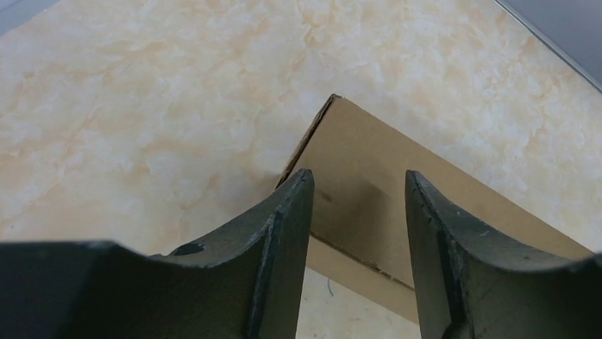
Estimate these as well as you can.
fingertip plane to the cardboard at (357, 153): 2.4 centimeters.
